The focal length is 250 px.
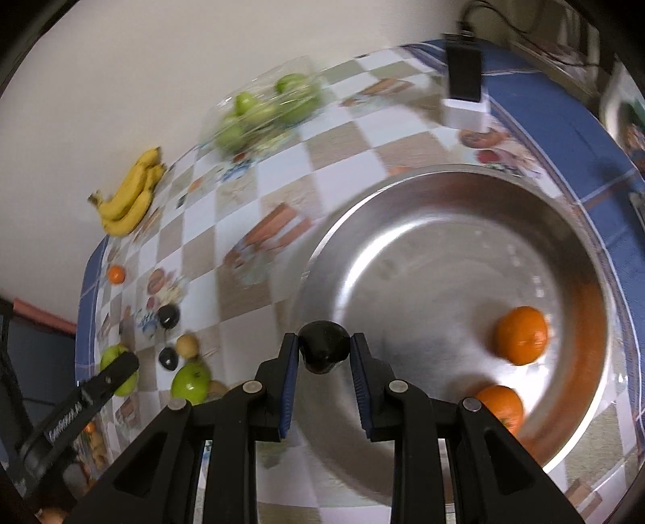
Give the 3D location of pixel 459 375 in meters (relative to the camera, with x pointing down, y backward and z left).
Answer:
(0.066, -0.136, -0.092)

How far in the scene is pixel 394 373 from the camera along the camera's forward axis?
15.4 centimetres

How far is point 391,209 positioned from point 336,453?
175 millimetres

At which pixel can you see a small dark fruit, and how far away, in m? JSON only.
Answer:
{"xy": [323, 346], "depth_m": 0.116}

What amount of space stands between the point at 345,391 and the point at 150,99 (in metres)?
0.537

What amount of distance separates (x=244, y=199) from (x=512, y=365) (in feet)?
0.985

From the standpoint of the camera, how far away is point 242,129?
267 millimetres

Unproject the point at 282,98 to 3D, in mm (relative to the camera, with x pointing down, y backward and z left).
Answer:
(-212, -236, 46)

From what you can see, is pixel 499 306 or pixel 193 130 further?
pixel 193 130

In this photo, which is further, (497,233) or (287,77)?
(287,77)

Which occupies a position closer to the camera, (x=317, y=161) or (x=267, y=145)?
(x=317, y=161)

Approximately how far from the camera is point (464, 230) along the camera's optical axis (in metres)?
0.161

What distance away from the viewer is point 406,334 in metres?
0.160

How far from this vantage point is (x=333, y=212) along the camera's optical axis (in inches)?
8.39

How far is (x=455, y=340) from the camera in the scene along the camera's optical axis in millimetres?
145

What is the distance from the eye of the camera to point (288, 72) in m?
0.286

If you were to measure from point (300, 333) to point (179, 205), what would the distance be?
0.330 meters

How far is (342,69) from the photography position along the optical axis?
30.0 centimetres
